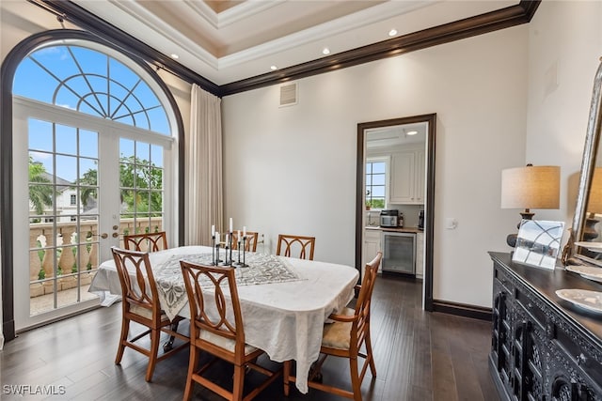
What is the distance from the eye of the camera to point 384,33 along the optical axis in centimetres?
303

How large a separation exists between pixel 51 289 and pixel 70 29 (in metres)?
2.82

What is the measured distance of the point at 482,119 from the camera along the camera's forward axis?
2.84 m

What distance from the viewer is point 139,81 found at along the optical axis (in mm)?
3623

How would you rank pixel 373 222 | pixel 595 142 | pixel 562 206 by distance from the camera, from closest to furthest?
pixel 595 142, pixel 562 206, pixel 373 222

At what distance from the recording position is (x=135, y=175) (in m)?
3.55

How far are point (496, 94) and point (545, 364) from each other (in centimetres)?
270

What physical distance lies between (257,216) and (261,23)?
2.76 meters

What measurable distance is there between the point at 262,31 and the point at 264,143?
5.07 feet

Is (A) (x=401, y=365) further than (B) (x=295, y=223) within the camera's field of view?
No

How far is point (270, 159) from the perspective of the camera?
13.6 feet

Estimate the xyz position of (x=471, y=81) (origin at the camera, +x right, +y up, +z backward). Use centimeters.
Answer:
(194, 136, -288)

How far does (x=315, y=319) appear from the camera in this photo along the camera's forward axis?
1402 millimetres

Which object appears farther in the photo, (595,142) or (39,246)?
(39,246)

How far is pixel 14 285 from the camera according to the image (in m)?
2.41

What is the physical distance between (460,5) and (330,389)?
363 centimetres

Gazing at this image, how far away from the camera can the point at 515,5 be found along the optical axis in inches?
102

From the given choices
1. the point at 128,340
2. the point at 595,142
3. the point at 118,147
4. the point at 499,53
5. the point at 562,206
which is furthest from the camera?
the point at 118,147

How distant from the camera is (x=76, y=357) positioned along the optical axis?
83.4 inches

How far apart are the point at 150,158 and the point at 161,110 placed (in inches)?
30.8

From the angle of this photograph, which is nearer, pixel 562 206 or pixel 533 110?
pixel 562 206

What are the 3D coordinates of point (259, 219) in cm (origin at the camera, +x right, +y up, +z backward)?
(-70, -32, -424)

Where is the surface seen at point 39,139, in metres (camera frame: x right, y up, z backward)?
(-2.73, 0.64, -2.63)
